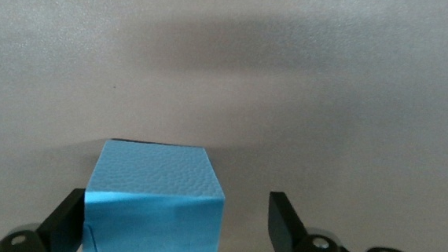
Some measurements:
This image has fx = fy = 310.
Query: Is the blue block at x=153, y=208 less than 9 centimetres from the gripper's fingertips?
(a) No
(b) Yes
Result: (b) Yes
